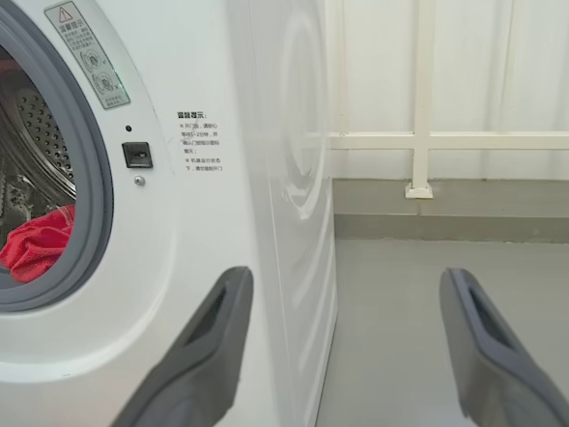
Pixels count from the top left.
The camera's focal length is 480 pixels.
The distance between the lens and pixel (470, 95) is 1.078 metres.
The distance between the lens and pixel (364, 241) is 1.089 metres.
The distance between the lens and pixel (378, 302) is 0.883 metres.
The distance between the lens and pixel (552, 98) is 1.041 metres.
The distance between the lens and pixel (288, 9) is 0.445 metres.
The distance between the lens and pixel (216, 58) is 0.319 metres.
